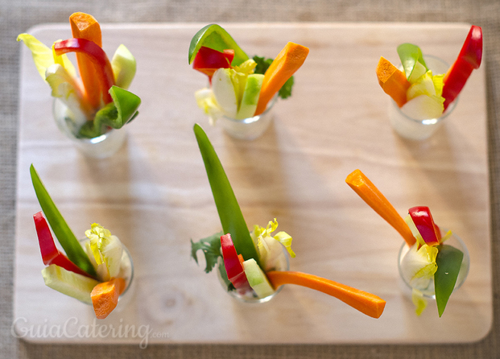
Q: How big is the clear glass cup at (420, 125) along its longest side?
A: Around 6.9 cm
Q: Hey, how wide's the clear glass cup at (420, 125)?
A: Around 4.5 cm
Q: 40 cm of clearance, enough for the wooden cutting board at (264, 191)?
A: Yes
Q: How much is the distance from the wooden cutting board at (264, 191) to the clear glass cup at (420, 125)?
A: Around 13.7 cm
Q: how long is the thing, the wooden cutting board at (264, 191)
A: Around 39.1 cm
Q: How far away does the clear glass cup at (420, 125) sit from the point where this was shot?
A: Around 52.8 cm
